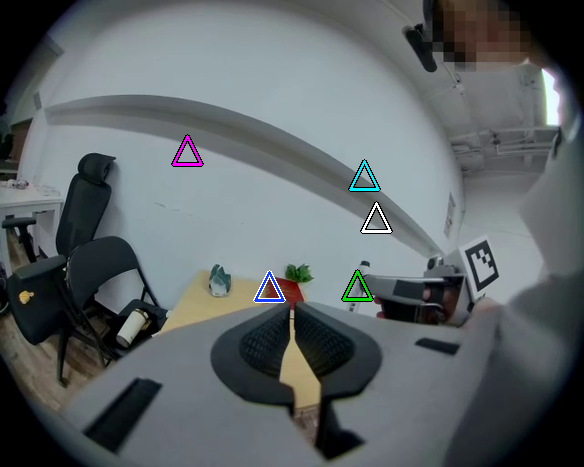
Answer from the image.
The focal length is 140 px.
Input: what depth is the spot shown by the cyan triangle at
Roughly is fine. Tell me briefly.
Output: 67 centimetres or so.
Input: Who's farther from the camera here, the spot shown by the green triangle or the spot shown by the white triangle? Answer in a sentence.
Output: The spot shown by the white triangle is farther.
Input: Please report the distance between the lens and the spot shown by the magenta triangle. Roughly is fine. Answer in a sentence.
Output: That's 54 centimetres.
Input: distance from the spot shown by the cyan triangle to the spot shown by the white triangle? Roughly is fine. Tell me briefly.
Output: Estimated: 41 centimetres.
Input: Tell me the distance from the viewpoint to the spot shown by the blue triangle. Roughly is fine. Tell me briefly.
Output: Somewhere near 67 centimetres.
